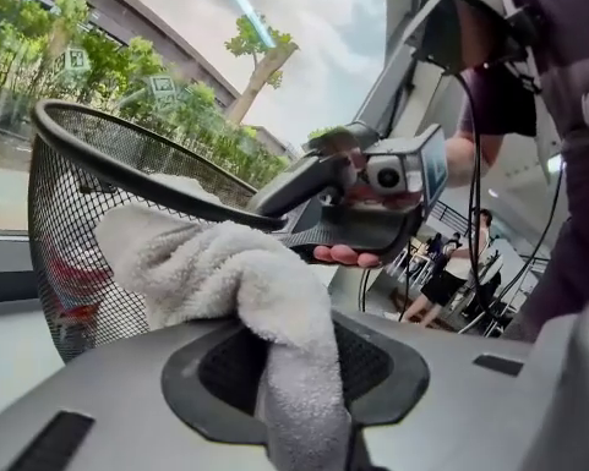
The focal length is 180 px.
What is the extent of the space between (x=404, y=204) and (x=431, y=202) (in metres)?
0.03

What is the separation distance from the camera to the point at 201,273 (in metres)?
0.08

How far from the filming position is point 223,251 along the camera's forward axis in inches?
3.33

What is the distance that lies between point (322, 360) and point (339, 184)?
137 mm

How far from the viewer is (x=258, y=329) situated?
3.15 inches

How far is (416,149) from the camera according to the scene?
11.5 centimetres

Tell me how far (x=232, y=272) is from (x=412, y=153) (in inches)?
5.73

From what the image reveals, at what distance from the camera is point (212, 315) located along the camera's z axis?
0.273ft

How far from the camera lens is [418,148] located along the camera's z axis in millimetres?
115

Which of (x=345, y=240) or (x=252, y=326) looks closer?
(x=252, y=326)

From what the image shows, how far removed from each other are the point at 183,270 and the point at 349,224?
13.6cm

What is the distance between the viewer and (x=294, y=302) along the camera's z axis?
82 millimetres

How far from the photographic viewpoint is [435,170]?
0.14m

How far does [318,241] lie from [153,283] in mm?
126

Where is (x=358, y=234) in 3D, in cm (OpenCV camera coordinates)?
(5.5, -0.1, 15.5)

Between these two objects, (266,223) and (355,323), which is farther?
(266,223)

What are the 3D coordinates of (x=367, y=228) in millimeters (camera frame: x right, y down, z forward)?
(64, -6, 155)

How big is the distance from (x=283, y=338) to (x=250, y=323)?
0.02 m

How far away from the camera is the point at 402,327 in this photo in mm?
77

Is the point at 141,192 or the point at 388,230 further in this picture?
the point at 388,230

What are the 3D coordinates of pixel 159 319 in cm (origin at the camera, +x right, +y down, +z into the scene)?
(-7.4, 4.8, 8.5)
